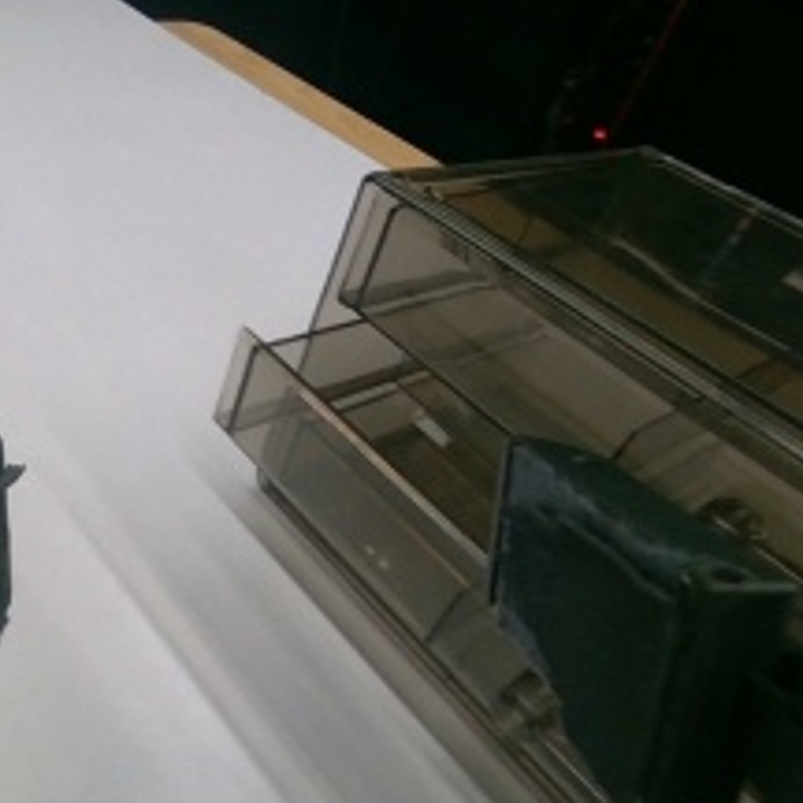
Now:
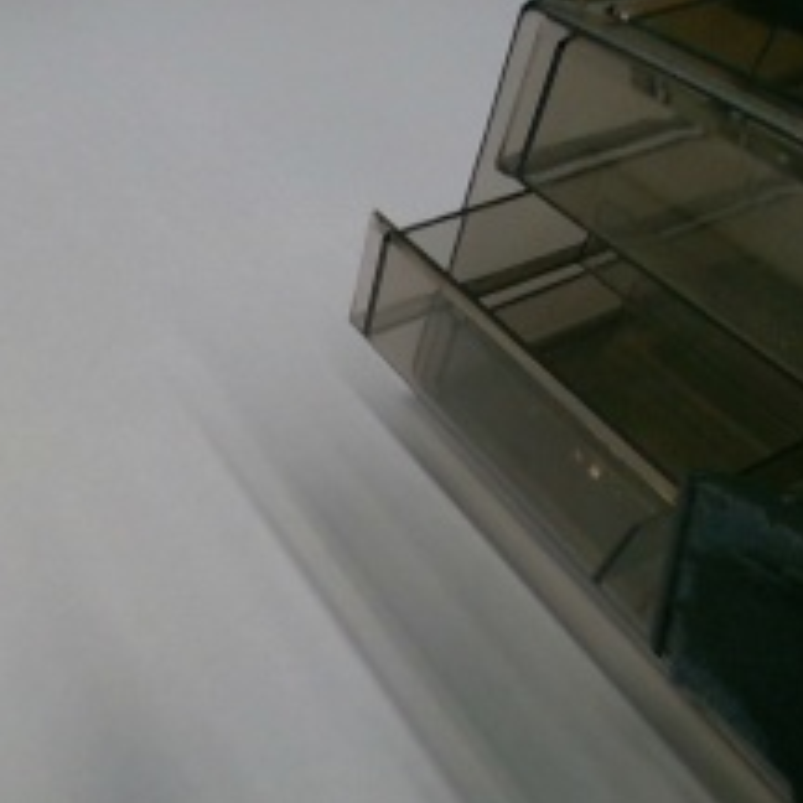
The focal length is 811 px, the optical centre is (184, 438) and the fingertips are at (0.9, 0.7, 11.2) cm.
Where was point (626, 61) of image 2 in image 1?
[438, 227]
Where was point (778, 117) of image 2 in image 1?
[540, 278]
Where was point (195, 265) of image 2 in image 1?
[60, 364]
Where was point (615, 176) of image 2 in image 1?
[426, 313]
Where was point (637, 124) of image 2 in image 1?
[444, 275]
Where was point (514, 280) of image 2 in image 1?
[349, 391]
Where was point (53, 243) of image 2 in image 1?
out of view
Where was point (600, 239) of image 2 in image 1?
[417, 360]
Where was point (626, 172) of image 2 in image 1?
[434, 311]
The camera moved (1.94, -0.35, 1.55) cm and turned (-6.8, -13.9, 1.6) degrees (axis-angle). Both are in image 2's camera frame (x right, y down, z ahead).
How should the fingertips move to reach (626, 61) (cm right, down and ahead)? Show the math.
Same point in image 1: (438, 227)
Lens distortion: small
Corrected for the turn = (438, 227) rotated by (6.8, 13.9, -1.6) degrees = (686, 76)
Disparity in x = 686 − 626 = 60 px
Pixels from centre = 686 − 184 = 502 px
Depth = (focal length × move right − pixels from centre × move ahead) / disparity = (811 × 1.94 − 502 × 1.55) / 60 = (1573.34 − 778.1) / 60 = 795.24 / 60 = 13.3 cm
Right of the camera = (x − centre x) × depth / focal length = (626 − 184) × 13.3 / 811 = 7.2 cm
Down from the camera = (y − centre y) × depth / focal length = (61 − 438) × 13.3 / 811 = -6.2 cm
From the fingertips = (right, down, depth) − fingertips = (7.2, -6.2, 13.3) − (0.9, 0.7, 11.2) = (6.3, -6.9, 2.1) cm
Between the fingers? no
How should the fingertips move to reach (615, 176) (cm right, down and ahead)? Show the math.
Same point in image 1: (426, 313)
Lens distortion: small
Corrected for the turn = (426, 313) rotated by (6.8, 13.9, -1.6) degrees = (667, 181)
Disparity in x = 667 − 615 = 52 px
Pixels from centre = 667 − 184 = 483 px
Depth = (focal length × move right − pixels from centre × move ahead) / disparity = (811 × 1.94 − 483 × 1.55) / 52 = (1573.34 − 748.65) / 52 = 824.69 / 52 = 15.9 cm
Right of the camera = (x − centre x) × depth / focal length = (615 − 184) × 15.9 / 811 = 8.4 cm
Down from the camera = (y − centre y) × depth / focal length = (176 − 438) × 15.9 / 811 = -5.1 cm
From the fingertips = (right, down, depth) − fingertips = (8.4, -5.1, 15.9) − (0.9, 0.7, 11.2) = (7.5, -5.8, 4.7) cm
Between the fingers? no
